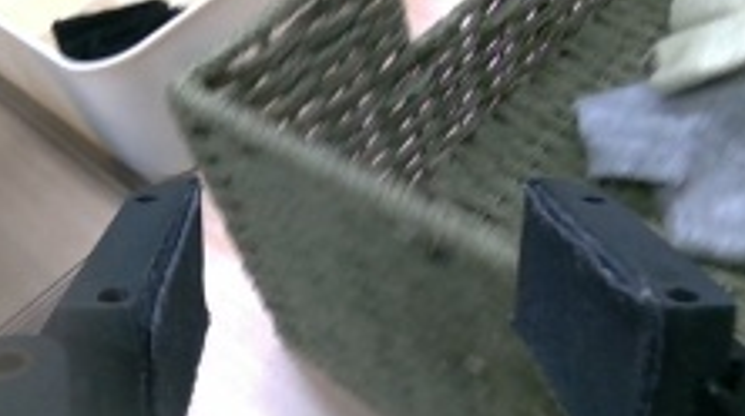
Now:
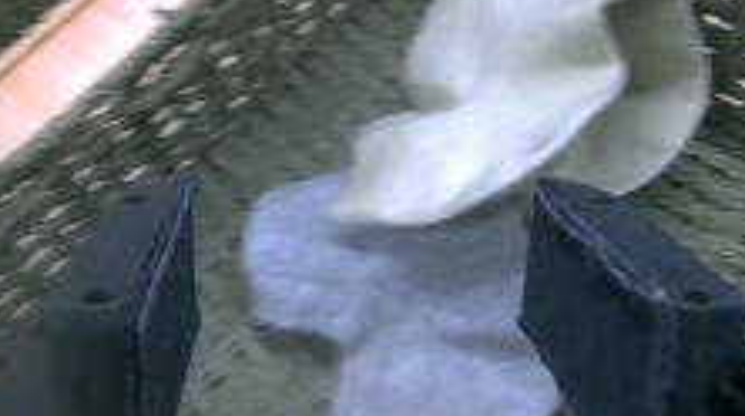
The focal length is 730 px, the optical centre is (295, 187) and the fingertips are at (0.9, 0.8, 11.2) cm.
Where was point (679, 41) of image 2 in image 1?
out of view
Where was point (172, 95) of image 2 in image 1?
[502, 29]
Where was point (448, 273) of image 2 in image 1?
out of view
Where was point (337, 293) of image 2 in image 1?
[662, 146]
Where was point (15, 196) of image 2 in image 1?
[413, 75]
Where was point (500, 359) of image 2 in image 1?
out of view
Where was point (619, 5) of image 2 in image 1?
out of view
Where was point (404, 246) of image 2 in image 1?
[717, 102]
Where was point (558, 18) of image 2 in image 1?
out of view
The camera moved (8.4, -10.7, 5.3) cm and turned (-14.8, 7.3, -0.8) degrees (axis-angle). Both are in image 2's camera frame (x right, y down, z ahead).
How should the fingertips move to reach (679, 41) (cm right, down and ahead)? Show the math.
Match in image 1: out of view, so can't triangulate
Depth by eye ≈ 19.9 cm
Right of the camera = (x − centre x) × depth ÷ focal length = (679 − 295) × 19.9 ÷ 730 = 10.5 cm
Down from the camera = (y − centre y) × depth ÷ focal length = (41 − 187) × 19.9 ÷ 730 = -4.0 cm
Offset = (right, down, depth) − fingertips = (10.5, -4.0, 19.9) − (0.9, 0.8, 11.2) = (9.6, -4.8, 8.7) cm
Between the fingers? no
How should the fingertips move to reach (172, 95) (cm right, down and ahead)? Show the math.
Match in image 1: (502, 29)
Lens distortion: small
Without the rotation = (502, 29) rotated by (14.8, -7.3, 0.8) degrees = (422, -175)
Shift in y = -175 − 95 = -270 px
Pixels from centre = -175 − 187 = -362 px
Depth = (focal length × move down − pixels from centre × move ahead) ÷ shift = (730 × (-10.7) − (-362) × 5.3) ÷ (-270) = (-7811 − (-1918.6)) ÷ (-270) = -5892.4 ÷ (-270) = 21.8 cm
Right of the camera = (x − centre x) × depth ÷ focal length = (172 − 295) × 21.8 ÷ 730 = -3.7 cm
Down from the camera = (y − centre y) × depth ÷ focal length = (95 − 187) × 21.8 ÷ 730 = -2.7 cm
Offset = (right, down, depth) − fingertips = (-3.7, -2.7, 21.8) − (0.9, 0.8, 11.2) = (-4.6, -3.5, 10.6) cm
Between the fingers? no
